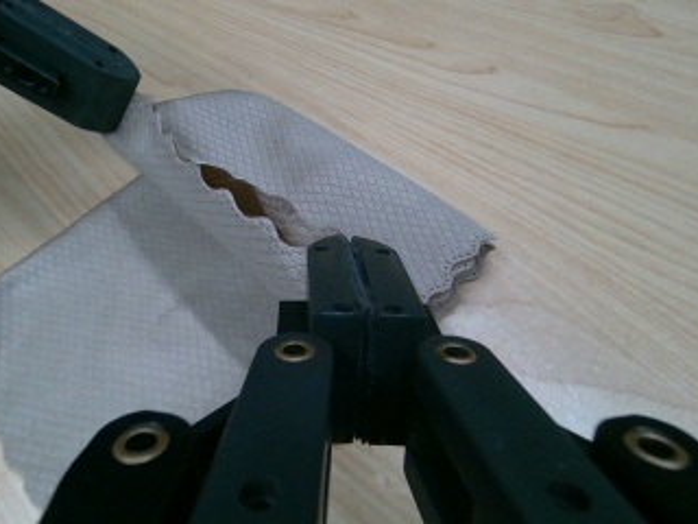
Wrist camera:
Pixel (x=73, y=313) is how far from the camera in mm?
159
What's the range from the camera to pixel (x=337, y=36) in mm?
241
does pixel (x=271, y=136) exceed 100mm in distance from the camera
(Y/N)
Y.
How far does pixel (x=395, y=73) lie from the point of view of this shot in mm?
221
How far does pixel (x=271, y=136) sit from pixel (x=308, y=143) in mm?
15
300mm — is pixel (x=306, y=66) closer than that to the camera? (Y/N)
Y.
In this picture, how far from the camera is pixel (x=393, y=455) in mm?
131
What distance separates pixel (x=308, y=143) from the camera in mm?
183
